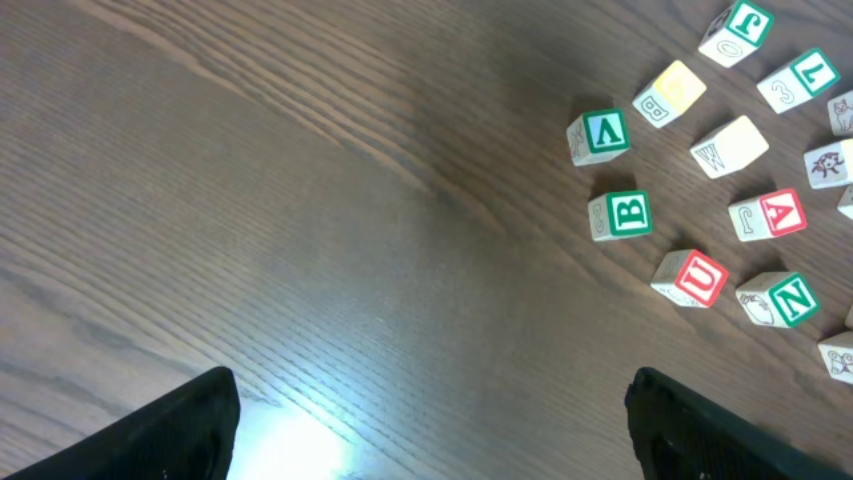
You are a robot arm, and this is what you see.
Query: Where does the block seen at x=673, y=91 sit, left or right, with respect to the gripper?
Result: Right
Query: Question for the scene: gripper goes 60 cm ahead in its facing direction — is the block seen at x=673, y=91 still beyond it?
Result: No
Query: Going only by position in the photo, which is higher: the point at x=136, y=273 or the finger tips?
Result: The point at x=136, y=273
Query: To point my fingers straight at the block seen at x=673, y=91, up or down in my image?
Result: Up
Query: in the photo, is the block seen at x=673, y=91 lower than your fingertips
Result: No
